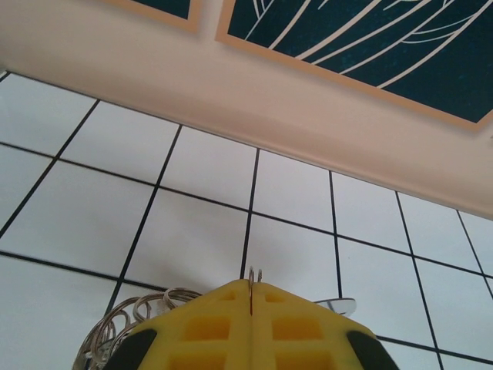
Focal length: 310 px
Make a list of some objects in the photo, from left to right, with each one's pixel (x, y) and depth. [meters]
silver wire basket: [103, 340], 0.217 m
framed teal picture: [434, 58], 0.305 m

